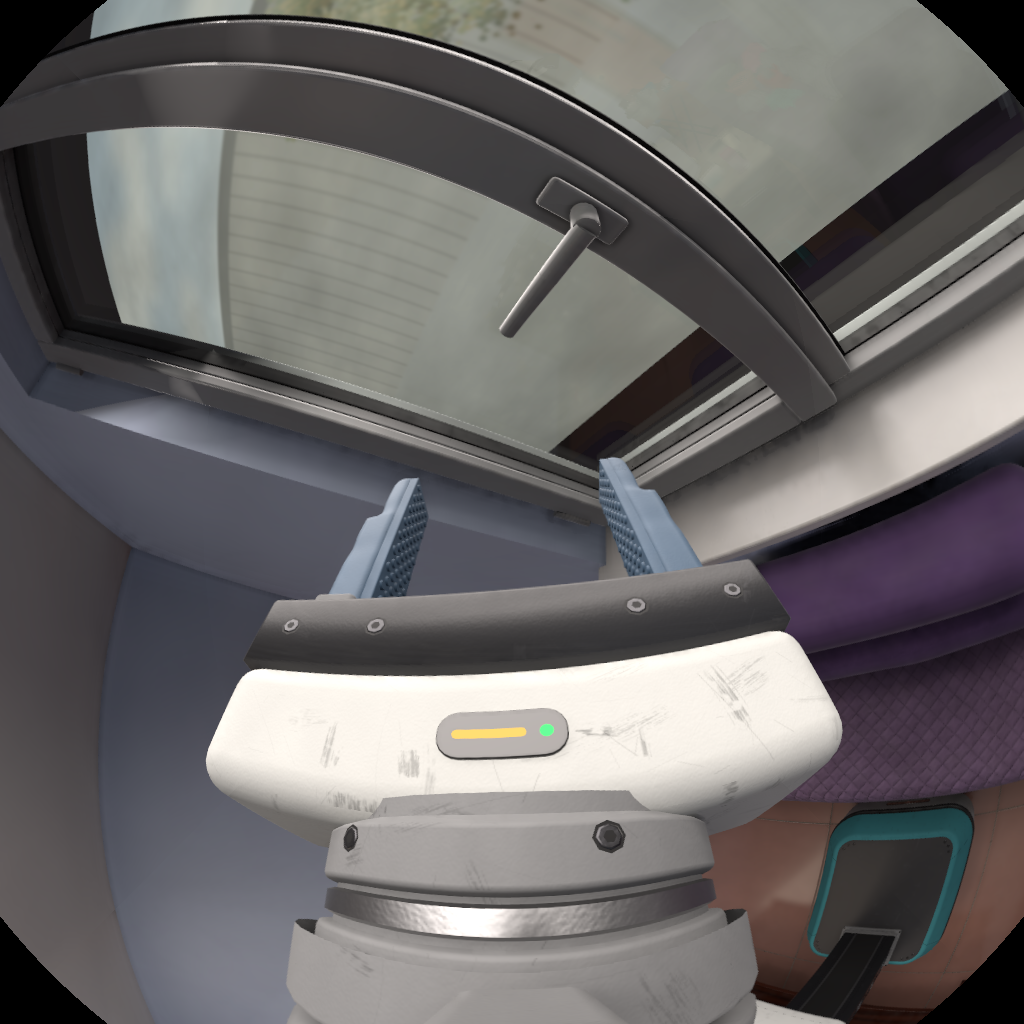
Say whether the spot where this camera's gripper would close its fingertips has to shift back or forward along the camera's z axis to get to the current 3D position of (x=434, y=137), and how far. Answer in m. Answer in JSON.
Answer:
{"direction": "forward", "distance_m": 0.023}

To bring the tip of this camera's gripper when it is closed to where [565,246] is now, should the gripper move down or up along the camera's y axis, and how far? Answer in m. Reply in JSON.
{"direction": "up", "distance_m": 0.176}

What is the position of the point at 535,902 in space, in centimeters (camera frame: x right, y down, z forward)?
(0.2, 4.0, 2.6)

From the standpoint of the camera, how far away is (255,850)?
1.124 m

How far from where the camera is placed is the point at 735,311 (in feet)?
0.984

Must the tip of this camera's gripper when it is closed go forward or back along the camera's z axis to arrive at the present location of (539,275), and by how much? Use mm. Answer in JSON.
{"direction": "forward", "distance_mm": 93}

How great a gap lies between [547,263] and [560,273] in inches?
0.48

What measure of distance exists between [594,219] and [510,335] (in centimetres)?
12.7

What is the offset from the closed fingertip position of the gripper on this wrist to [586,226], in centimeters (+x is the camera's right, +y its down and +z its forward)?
(5.1, -18.5, 5.3)

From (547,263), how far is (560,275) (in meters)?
0.013

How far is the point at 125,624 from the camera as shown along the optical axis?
121.8cm

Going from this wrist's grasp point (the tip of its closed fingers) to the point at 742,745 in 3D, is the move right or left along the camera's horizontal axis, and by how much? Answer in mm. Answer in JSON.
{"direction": "right", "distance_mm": 33}

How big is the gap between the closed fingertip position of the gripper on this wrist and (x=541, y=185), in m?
0.243

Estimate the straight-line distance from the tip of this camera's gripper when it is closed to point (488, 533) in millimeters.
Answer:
536

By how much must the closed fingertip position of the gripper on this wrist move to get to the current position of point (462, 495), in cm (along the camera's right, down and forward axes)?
(-8.8, -2.0, 53.4)

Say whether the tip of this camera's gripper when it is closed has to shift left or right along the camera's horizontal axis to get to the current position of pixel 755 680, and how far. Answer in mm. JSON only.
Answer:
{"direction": "right", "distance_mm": 39}

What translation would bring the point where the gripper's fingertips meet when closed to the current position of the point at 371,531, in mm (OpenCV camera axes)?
(-47, 16, -38)

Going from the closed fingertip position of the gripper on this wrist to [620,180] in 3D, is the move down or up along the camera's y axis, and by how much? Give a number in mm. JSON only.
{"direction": "up", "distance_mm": 252}

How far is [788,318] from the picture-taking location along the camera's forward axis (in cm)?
30.9

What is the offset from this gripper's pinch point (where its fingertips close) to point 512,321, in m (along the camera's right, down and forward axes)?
(0.001, -0.148, 0.136)
